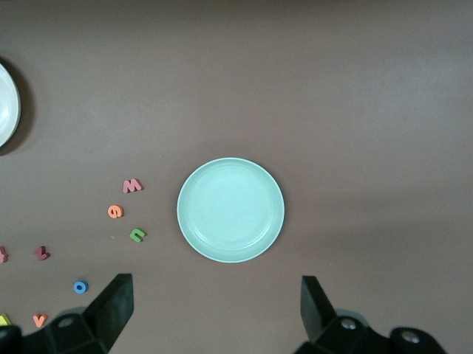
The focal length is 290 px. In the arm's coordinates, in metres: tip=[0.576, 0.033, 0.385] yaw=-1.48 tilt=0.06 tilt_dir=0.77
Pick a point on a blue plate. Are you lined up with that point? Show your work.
Blue plate: at (230, 202)
Spot straight below the gripper: (238, 195)
Error right in the image ≈ -0.014 m
Error up in the image ≈ -0.014 m
Image right, in the arm's axes = (cos(yaw), sin(yaw)) = (cos(-1.48), sin(-1.48)) = (0.091, -0.996)
Image up, in the arm's axes = (-sin(yaw), cos(yaw)) = (0.996, 0.091)
Move = error right × image right + error up × image up = -0.014 × (0.091, -0.996) + (-0.014) × (0.996, 0.091) = (-0.015, 0.013) m
New position = tip + move = (0.576, 0.033) + (-0.015, 0.013) = (0.561, 0.046) m
Length of the move = √((-0.015)² + 0.013²) = 0.01985 m
Lined up (within 0.02 m)? 0.01985 < 0.02, so yes
